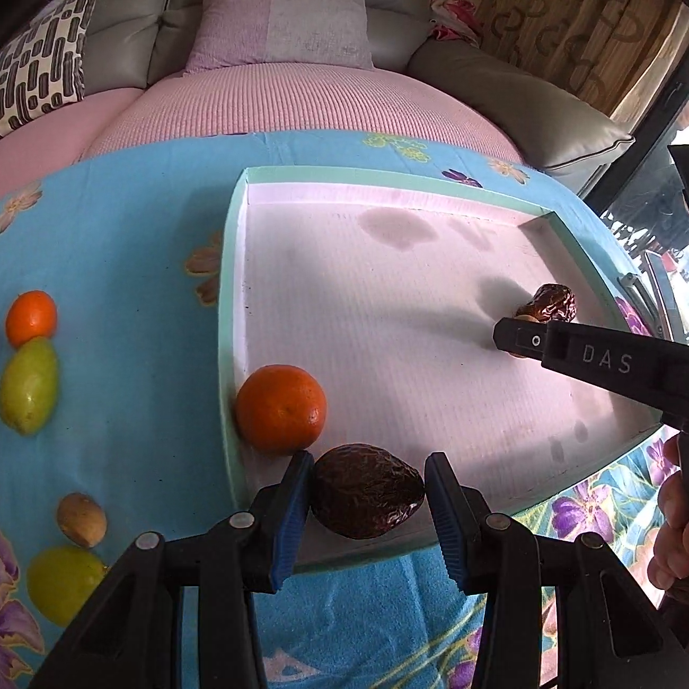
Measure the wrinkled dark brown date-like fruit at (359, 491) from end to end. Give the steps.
True size: about 3.8 cm
Opposite edges: (315, 463), (405, 520)
Size in the image = sqrt((405 - 315)^2 + (520 - 463)^2) = 107 px
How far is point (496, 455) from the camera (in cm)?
16.1
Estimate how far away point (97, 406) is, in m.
0.121
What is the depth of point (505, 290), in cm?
22.2
